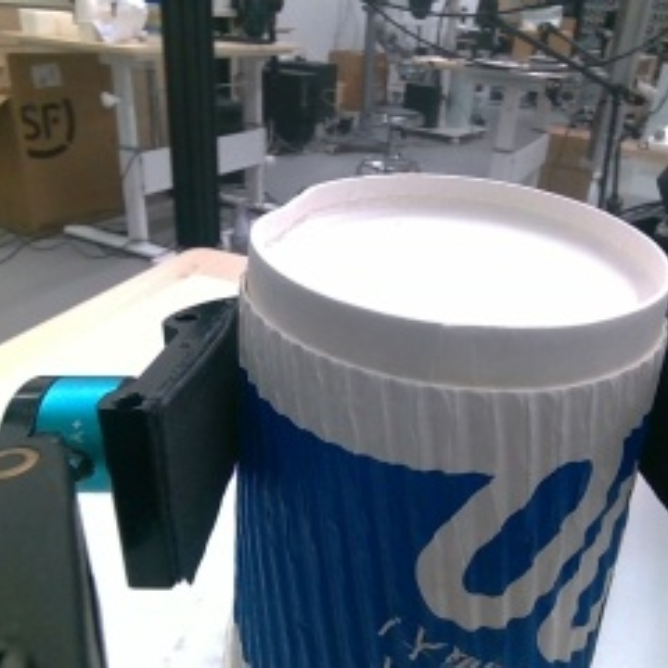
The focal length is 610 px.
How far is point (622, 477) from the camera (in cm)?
8.3
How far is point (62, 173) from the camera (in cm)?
235.9
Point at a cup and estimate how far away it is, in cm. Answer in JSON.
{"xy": [455, 471], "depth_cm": 7.2}
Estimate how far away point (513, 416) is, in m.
0.07
